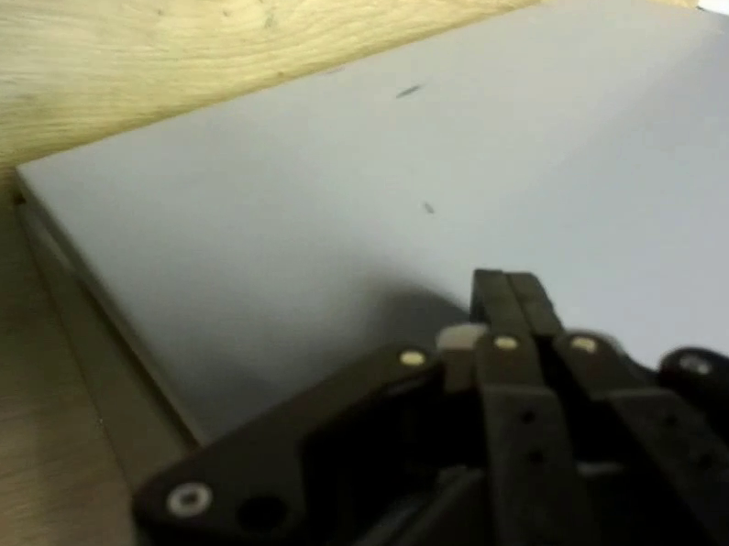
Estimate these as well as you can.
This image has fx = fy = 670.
Q1. Which is closer to where the photo was taken from, the surface at (x=625, y=405) or the surface at (x=712, y=529)?
A. the surface at (x=625, y=405)
B. the surface at (x=712, y=529)
A1. B.

Q2. closer to camera: the surface at (x=692, y=409) or the surface at (x=2, y=174)?
A. the surface at (x=2, y=174)
B. the surface at (x=692, y=409)
A2. B.

Q3. What's the range from the camera to the surface at (x=145, y=505)?
A. 83mm
B. 143mm
C. 48mm
A3. A.

Q4. Estimate how far from the lens the surface at (x=511, y=409) is.
A. 103mm
B. 47mm
C. 21mm
D. 10mm
A4. A.

Q5. Guess how far the surface at (x=159, y=71) is from the lens.
A. 351mm
B. 1200mm
C. 649mm
D. 2220mm
A5. A.

